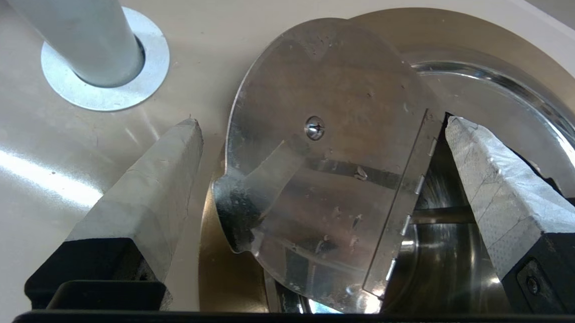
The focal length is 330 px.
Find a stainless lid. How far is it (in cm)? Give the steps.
Location: (327, 187)
Endpoints: (277, 281), (374, 32)
Span in the image = √((374 − 277)² + (281 − 32)²) = 267 px
Real span ≈ 13.1 cm
Distance from the camera = focal length × real span ÷ span in the image = 330 × 13.1 ÷ 267 = 16.2 cm
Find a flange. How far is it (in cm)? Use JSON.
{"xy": [476, 38], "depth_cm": 23.0}
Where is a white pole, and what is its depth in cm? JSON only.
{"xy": [76, 28], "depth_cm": 12.0}
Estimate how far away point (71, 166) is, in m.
0.154
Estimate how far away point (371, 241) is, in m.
0.170
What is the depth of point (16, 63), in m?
0.159
